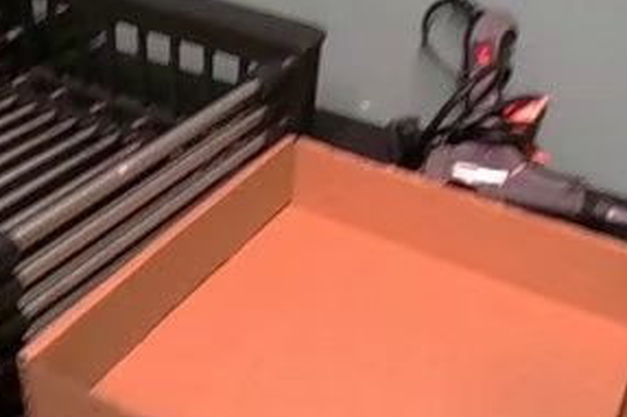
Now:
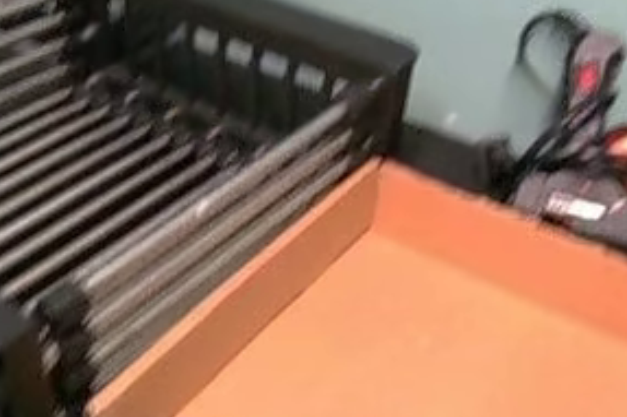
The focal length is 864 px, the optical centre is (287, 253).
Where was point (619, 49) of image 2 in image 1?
[512, 26]
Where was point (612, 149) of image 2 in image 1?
[511, 118]
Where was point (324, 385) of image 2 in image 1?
[248, 340]
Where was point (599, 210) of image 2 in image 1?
[502, 176]
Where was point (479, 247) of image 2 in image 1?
[391, 213]
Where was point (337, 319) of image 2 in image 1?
[260, 283]
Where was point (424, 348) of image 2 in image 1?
[343, 304]
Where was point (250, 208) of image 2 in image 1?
[170, 174]
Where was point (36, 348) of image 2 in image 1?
out of view
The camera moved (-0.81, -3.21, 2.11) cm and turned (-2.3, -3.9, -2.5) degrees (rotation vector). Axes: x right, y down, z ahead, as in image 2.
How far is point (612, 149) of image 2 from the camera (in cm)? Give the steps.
Match in image 1: (511, 118)
Lens distortion: small
Corrected for the turn = (511, 118) rotated by (2.3, 3.9, 2.5) degrees = (583, 91)
Parallax in y = 91 − 149 = -58 px
Pixels from centre = 91 − 253 = -162 px
Depth = (focal length × move down − pixels from centre × move ahead) / parallax = (864 × (-3.21) − (-162) × 2.11) / (-58) = (-2773.44 − (-341.82)) / (-58) = -2431.62 / (-58) = 41.9 cm
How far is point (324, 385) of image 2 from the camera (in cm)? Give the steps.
Match in image 1: (248, 340)
Lens distortion: small
Corrected for the turn = (248, 340) rotated by (2.3, 3.9, 2.5) degrees = (304, 305)
Parallax in y = 305 − 385 = -80 px
Pixels from centre = 305 − 253 = 52 px
Depth = (focal length × move down − pixels from centre × move ahead) / parallax = (864 × (-3.21) − 52 × 2.11) / (-80) = (-2773.44 − 109.72) / (-80) = -2883.16 / (-80) = 36.0 cm
